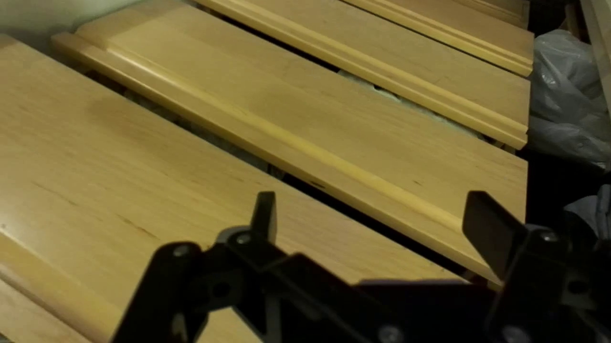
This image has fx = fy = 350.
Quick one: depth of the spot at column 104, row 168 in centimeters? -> 29.9 cm
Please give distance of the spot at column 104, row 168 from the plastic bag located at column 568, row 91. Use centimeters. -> 91.4 cm
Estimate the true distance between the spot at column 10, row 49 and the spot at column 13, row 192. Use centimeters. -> 20.8 cm
